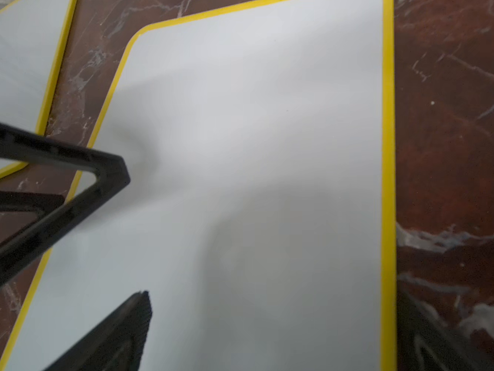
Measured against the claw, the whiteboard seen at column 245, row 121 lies left.
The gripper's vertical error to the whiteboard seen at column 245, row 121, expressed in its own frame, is 4.1 cm up.
